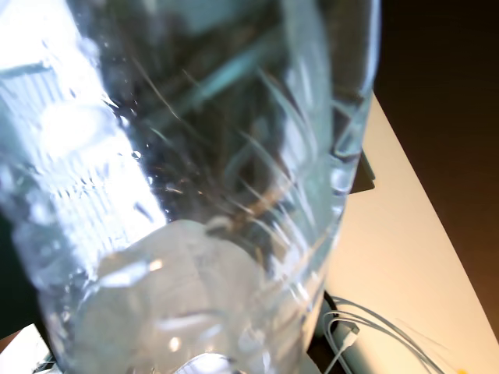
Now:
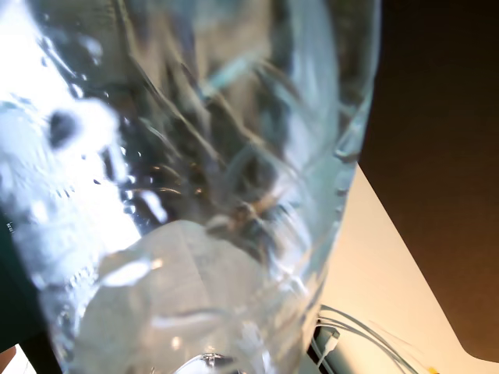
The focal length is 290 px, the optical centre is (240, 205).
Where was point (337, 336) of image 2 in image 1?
[356, 332]
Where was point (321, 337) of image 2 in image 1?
[339, 332]
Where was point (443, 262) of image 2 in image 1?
[489, 257]
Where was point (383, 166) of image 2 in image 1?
[429, 150]
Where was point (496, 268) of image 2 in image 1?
out of view
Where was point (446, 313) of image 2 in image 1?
[486, 312]
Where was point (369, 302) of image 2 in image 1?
[396, 298]
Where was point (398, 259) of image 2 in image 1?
[436, 252]
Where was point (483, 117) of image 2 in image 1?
out of view
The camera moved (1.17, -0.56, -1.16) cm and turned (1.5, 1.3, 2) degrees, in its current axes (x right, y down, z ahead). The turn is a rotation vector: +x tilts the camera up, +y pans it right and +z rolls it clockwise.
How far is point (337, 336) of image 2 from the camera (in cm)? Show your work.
Match in image 1: (356, 332)
Lens distortion: small
Corrected for the turn = (356, 332) rotated by (-1.5, -1.3, -2) degrees = (354, 336)
Parallax in x = 354 - 337 = 17 px
Pixels from centre = 354 - 240 = 114 px
Depth = (focal length × move right - pixels from centre × move ahead) / parallax = (290 × 1.17 - 114 × (-1.16)) / 17 = (339.3 - (-132.24)) / 17 = 471.54 / 17 = 27.7 cm
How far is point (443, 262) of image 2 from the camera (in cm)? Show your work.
Match in image 1: (489, 257)
Lens distortion: small
Corrected for the turn = (489, 257) rotated by (-1.5, -1.3, -2) degrees = (481, 255)
Parallax in x = 481 - 443 = 38 px
Pixels from centre = 481 - 240 = 241 px
Depth = (focal length × move right - pixels from centre × move ahead) / parallax = (290 × 1.17 - 241 × (-1.16)) / 38 = (339.3 - (-279.56)) / 38 = 618.86 / 38 = 16.3 cm
